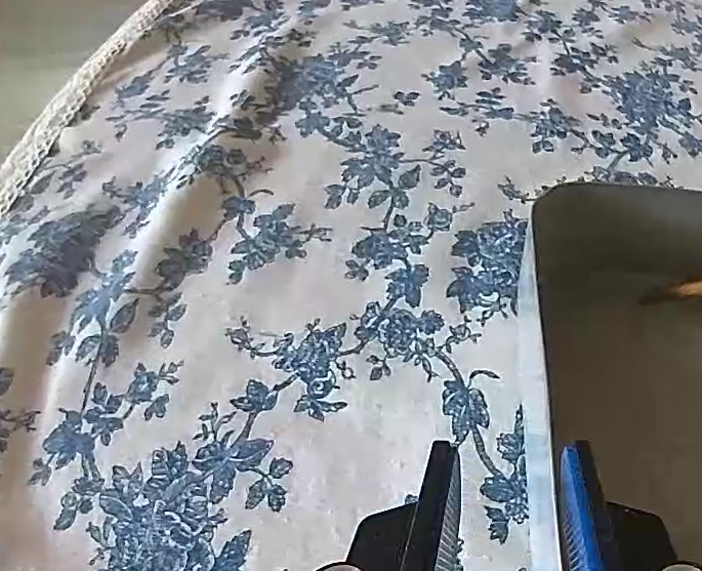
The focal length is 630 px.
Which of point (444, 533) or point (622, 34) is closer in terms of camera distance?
point (444, 533)

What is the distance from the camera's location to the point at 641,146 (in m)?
0.34

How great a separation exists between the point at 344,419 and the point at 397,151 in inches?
6.76

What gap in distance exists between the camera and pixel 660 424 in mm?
221

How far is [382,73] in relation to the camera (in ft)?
1.36

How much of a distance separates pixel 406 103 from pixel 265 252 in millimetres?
151

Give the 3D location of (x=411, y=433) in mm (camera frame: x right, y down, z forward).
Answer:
(22, 55, 232)

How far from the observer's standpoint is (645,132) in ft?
1.15

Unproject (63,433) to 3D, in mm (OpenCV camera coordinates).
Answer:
(-126, 59, 244)

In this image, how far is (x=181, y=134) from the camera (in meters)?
0.38

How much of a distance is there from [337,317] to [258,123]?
16.3 cm

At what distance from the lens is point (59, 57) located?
0.49m

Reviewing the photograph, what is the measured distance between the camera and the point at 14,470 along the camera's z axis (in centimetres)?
23.3

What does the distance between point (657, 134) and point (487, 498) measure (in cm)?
26.0

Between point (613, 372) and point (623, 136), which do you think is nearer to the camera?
point (613, 372)

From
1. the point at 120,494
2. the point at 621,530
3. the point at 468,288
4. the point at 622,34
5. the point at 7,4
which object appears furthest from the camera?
the point at 7,4

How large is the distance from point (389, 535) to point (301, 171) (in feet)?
0.90

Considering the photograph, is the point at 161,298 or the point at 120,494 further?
the point at 161,298

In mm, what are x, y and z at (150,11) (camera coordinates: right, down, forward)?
(-197, -246, 524)

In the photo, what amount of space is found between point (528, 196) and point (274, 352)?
0.509ft

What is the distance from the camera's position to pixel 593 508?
0.300 ft

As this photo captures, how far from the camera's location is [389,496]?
216 mm

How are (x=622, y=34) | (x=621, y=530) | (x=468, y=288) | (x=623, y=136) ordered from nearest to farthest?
(x=621, y=530)
(x=468, y=288)
(x=623, y=136)
(x=622, y=34)
